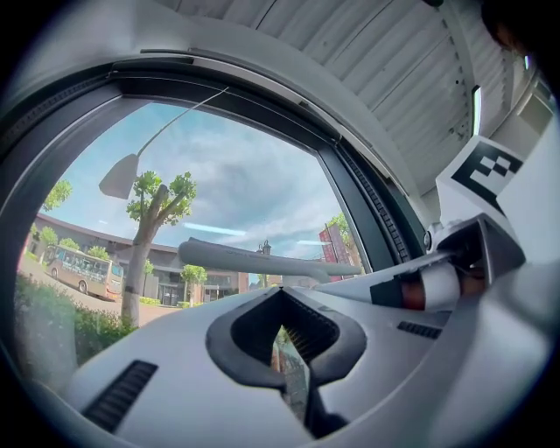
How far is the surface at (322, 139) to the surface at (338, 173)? 13.5 cm
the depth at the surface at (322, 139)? 40.2 cm
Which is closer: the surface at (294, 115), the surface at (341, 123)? The surface at (294, 115)
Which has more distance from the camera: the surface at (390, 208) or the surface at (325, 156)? The surface at (325, 156)
